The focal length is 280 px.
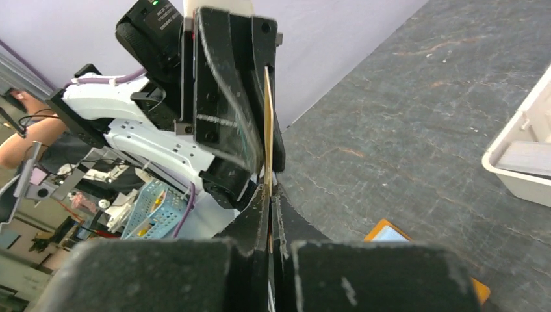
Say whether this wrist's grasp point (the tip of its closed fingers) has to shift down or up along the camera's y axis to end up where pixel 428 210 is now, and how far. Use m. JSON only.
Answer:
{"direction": "down", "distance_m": 0.047}

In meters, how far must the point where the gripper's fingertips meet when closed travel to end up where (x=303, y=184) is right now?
0.394

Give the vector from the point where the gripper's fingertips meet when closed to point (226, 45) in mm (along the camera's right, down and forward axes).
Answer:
(-30, -92, 39)

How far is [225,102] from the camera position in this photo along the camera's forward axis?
0.612 feet

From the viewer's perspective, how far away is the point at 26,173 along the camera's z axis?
0.587 metres

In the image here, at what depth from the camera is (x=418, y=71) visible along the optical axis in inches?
20.23

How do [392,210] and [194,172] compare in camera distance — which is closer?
[392,210]

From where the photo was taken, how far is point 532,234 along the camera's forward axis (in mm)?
252

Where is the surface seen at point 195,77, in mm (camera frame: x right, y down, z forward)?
(-55, -55, 194)

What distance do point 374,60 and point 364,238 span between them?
17.63 inches

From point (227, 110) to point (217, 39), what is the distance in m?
0.048

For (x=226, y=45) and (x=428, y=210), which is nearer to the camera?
(x=226, y=45)

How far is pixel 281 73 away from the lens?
75.6cm

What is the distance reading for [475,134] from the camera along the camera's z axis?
0.354 m

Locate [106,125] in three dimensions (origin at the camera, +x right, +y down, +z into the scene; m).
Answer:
(-0.290, -0.054, 0.484)

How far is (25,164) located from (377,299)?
78.1cm

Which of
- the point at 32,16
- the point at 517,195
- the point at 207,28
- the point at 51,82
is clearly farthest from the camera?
the point at 51,82

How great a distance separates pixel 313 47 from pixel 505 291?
64.8 centimetres

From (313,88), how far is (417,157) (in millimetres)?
450

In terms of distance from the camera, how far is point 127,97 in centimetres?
36.1

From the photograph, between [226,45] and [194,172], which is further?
[194,172]

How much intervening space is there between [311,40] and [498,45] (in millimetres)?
414

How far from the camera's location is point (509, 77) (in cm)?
37.1

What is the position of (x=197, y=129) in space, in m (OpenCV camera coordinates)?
(-0.054, -0.020, 0.196)

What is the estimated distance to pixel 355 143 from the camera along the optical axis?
50.7cm

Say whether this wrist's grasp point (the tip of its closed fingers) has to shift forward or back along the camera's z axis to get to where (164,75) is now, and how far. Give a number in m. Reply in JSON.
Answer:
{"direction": "forward", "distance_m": 0.144}

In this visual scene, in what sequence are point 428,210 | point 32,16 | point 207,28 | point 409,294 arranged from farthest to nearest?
point 32,16, point 428,210, point 207,28, point 409,294
